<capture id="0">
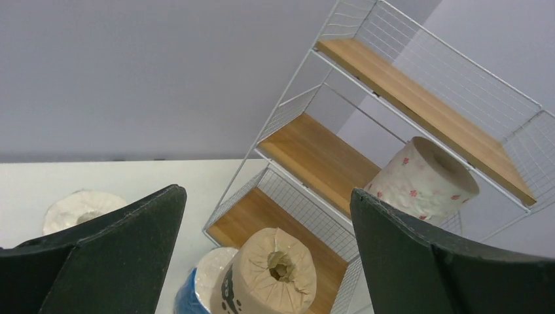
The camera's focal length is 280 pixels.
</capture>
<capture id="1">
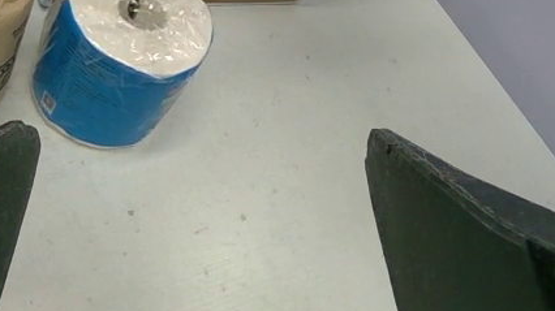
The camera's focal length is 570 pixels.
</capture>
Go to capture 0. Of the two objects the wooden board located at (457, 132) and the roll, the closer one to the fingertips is the roll.
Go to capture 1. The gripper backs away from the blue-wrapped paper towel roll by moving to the right.
